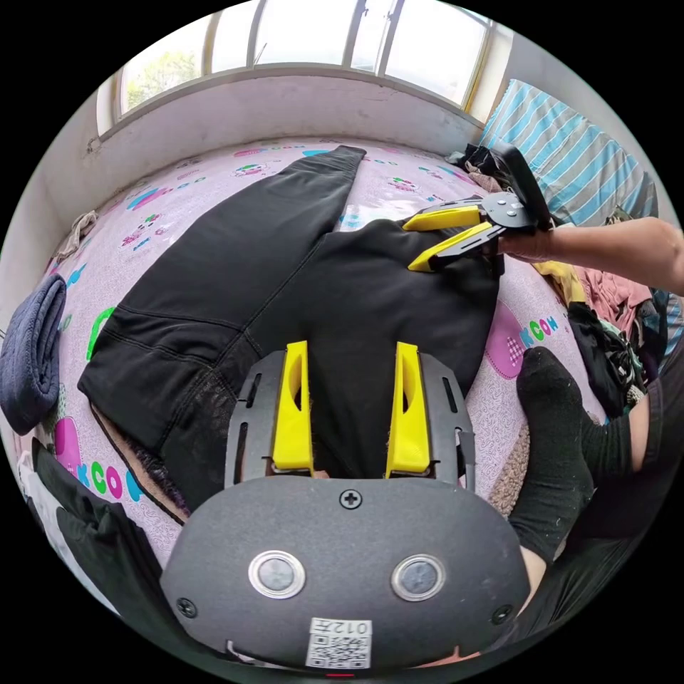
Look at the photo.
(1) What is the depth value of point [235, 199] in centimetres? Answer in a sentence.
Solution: It's about 28 centimeters away.
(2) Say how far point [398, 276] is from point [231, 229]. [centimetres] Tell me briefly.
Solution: Somewhere around 25 centimeters.
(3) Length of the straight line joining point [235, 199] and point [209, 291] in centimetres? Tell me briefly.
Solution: Best guess: 24 centimeters.
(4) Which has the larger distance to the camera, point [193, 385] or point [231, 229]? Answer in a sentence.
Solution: Point [231, 229] is deeper.
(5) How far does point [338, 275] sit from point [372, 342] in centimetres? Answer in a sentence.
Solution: I'd say 9 centimeters.
